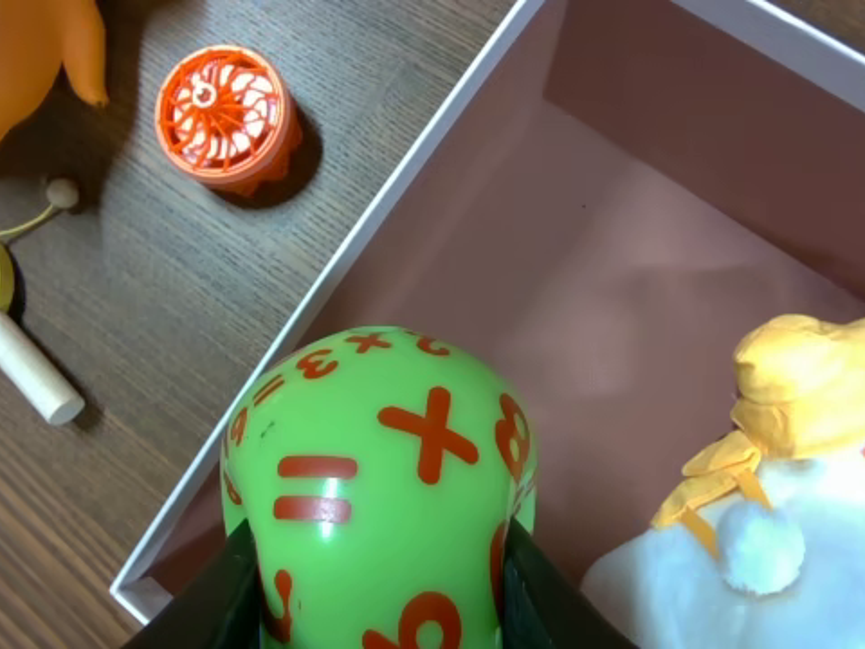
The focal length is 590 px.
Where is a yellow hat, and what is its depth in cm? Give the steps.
Location: (828, 375)
Endpoints: (826, 322), (829, 450)
Span in pixels = √((829 - 826)² + (450 - 322)²) = 128 px
True span ≈ 3.6 cm
Depth = focal length × true span / span in pixels = 590 × 3.6 / 128 = 16.6 cm
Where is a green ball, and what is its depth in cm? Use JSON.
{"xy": [381, 453], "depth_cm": 7.5}
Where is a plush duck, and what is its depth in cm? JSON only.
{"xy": [777, 559], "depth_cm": 13.5}
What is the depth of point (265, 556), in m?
0.07
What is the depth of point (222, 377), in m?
0.23
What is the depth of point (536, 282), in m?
0.22
